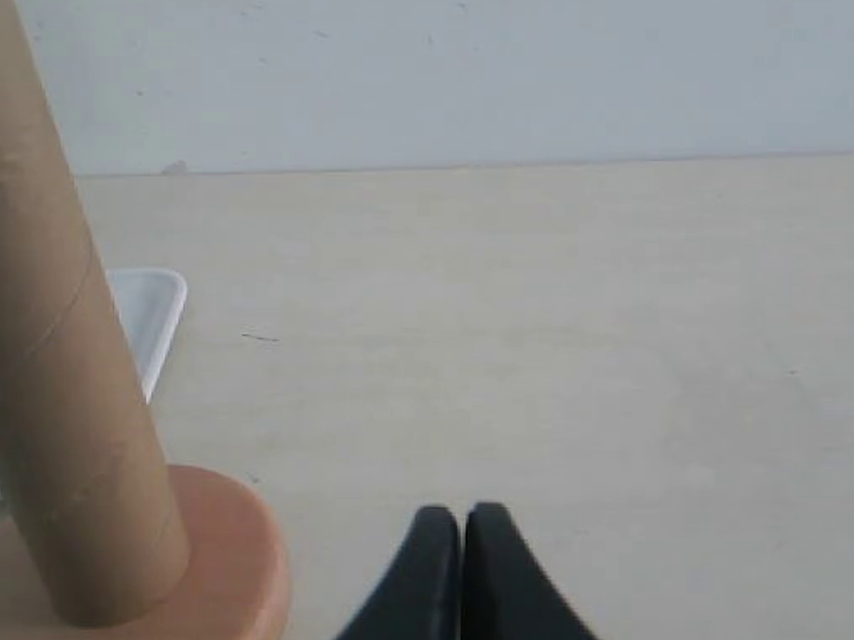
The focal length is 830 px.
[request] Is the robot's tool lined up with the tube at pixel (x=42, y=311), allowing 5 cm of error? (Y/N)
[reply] N.
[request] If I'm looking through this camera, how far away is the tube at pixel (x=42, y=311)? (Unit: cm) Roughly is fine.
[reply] 23 cm.
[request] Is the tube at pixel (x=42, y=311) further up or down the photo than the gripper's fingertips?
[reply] Up.
